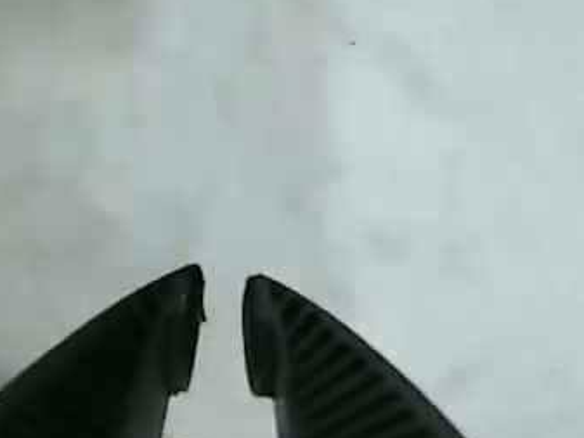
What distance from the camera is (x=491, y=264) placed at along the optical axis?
0.204 m

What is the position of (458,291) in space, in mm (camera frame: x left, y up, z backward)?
(-44, -19, -210)

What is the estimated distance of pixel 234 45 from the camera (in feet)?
0.566

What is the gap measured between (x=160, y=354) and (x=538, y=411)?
152mm

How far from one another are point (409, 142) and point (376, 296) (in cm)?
4.8

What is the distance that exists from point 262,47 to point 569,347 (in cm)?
12.0

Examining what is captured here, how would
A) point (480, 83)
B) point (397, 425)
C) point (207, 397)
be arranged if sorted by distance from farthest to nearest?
point (207, 397)
point (480, 83)
point (397, 425)

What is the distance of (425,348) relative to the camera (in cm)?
22.2

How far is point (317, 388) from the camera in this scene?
0.109 metres

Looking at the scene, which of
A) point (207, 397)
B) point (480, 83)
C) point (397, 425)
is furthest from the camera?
point (207, 397)

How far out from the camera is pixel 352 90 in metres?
0.177

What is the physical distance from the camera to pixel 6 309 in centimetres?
22.1

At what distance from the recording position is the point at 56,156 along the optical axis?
0.192m

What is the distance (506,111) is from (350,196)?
42 mm

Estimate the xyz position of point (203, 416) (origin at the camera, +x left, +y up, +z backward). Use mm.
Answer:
(28, -62, -245)

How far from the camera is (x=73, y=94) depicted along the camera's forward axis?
0.182 m

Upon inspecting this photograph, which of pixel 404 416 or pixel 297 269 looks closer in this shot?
pixel 404 416

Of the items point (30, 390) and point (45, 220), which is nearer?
point (30, 390)

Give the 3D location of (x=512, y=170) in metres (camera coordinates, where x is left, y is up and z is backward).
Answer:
(-0.052, 0.012, -0.187)

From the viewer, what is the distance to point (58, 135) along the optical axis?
18.8 cm

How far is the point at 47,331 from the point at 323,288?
8.2 centimetres

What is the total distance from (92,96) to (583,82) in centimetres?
11.1

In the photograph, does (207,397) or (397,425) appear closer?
(397,425)
